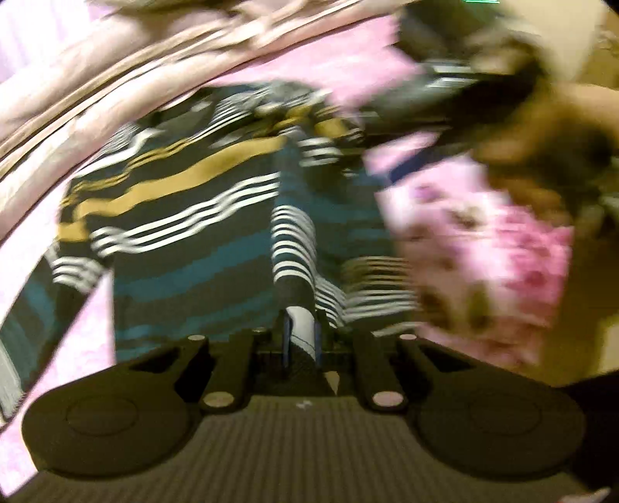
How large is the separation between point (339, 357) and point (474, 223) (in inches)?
10.95

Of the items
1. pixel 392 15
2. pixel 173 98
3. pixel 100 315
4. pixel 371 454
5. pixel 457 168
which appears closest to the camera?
pixel 371 454

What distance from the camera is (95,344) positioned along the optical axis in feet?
0.713

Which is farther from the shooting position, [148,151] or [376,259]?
[148,151]

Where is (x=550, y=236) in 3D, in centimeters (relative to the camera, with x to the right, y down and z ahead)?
(33.4, -1.8, 28.7)

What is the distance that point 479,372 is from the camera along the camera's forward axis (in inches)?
2.38

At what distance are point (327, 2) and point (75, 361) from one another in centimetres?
91.3

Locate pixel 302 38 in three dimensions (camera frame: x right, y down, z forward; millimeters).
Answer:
(-8, -501, 552)

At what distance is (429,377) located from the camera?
63 mm

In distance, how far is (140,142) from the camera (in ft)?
1.226

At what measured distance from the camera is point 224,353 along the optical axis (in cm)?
8.2

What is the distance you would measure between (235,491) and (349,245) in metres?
0.248

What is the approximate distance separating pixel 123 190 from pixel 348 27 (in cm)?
67.7

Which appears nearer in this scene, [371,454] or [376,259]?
[371,454]

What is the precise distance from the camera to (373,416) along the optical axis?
2.08 inches

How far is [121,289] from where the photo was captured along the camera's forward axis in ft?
0.841

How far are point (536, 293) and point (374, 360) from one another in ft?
0.994

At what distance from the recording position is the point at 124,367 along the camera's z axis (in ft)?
0.210

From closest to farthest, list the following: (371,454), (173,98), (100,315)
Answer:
(371,454) → (100,315) → (173,98)

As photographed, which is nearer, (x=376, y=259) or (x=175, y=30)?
(x=376, y=259)

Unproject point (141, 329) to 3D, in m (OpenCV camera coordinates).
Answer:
(-0.158, 0.077, 0.237)

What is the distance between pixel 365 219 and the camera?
0.290 meters

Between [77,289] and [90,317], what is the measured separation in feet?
0.144
